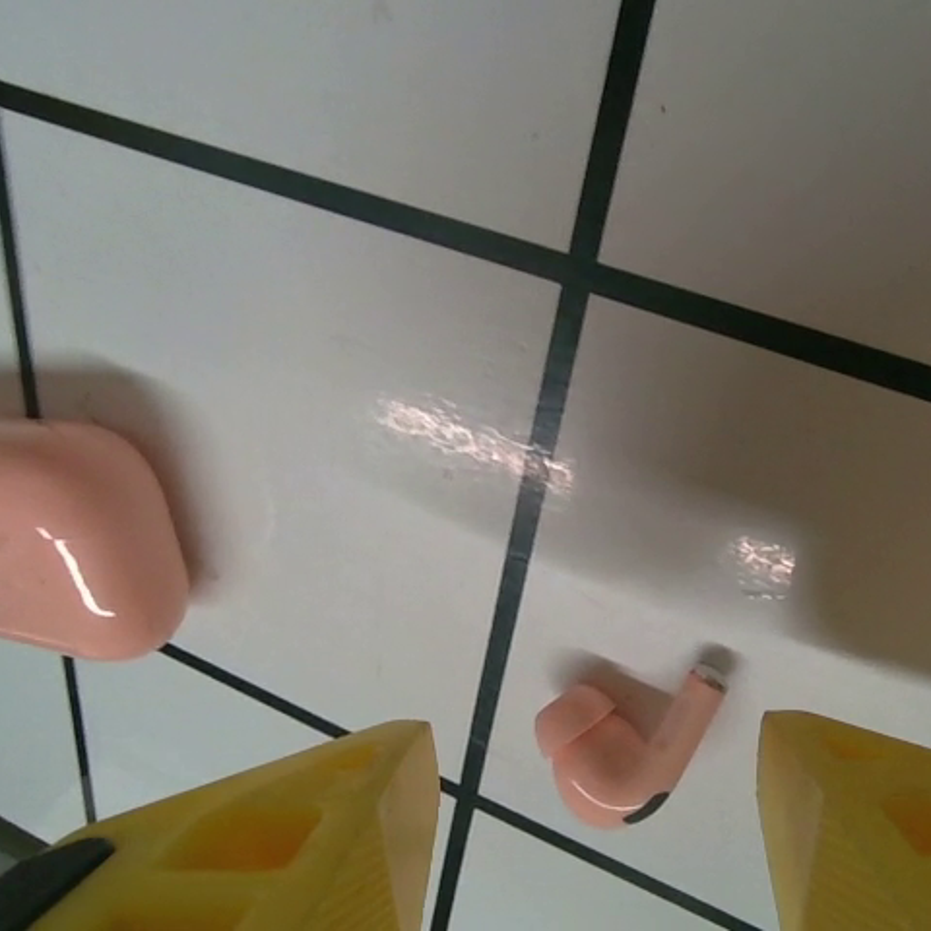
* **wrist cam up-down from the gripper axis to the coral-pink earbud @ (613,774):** 0.6 inches down
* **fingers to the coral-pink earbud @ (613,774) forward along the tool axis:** 0.5 inches
